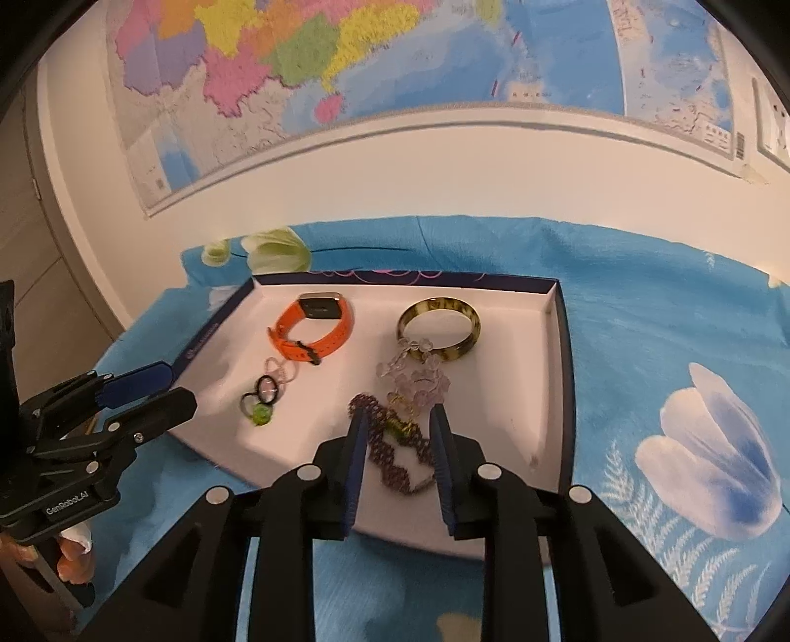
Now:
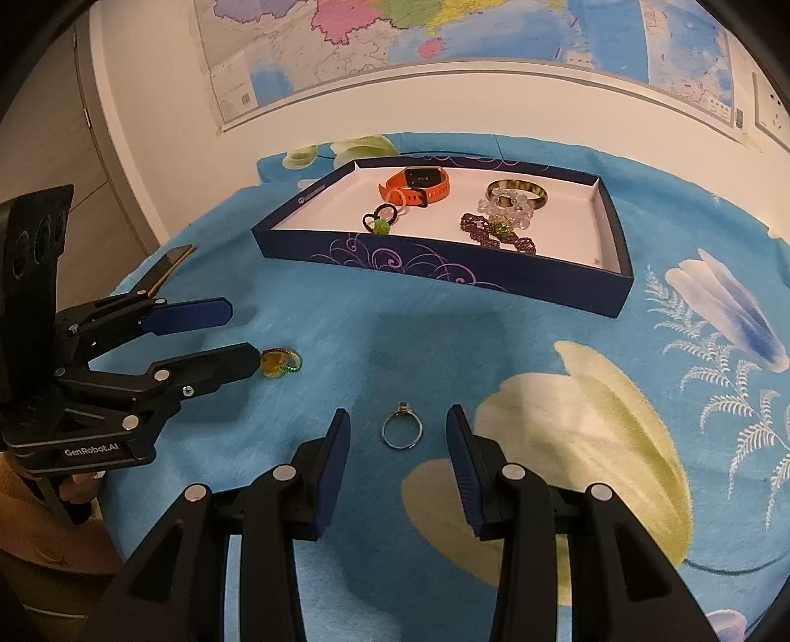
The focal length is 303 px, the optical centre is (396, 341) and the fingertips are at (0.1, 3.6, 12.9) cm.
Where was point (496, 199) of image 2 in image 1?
[406, 349]
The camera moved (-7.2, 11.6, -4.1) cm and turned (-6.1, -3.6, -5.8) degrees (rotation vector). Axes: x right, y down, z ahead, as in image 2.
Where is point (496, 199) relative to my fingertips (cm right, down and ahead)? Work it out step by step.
In image 1: (406, 349)
Lens distortion: too large to triangulate
Estimated depth ≈ 24.3 cm
Right of the camera ≈ 9.1 cm
Down from the camera ≈ -12.9 cm
Offset = (right, down, depth) − fingertips = (9.1, -12.9, 24.3) − (0.1, 3.6, 12.9) = (9.0, -16.5, 11.4) cm
Between the fingers? no
